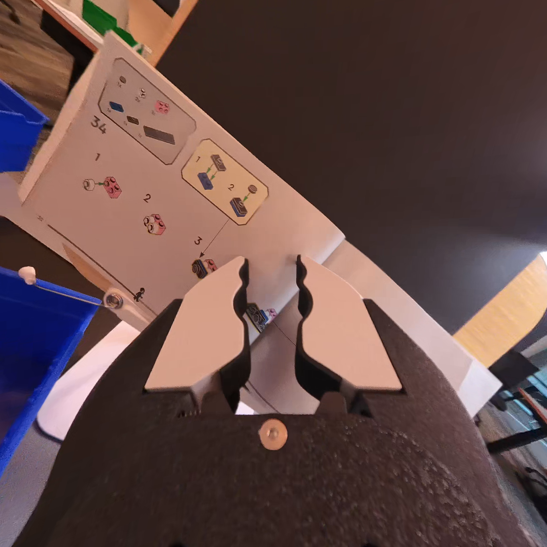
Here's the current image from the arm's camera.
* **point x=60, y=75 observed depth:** 228.4 cm
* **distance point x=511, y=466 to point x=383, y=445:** 436.5 cm
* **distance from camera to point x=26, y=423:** 13.4 cm
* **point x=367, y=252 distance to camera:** 16.3 cm
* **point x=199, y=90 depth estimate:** 14.2 cm
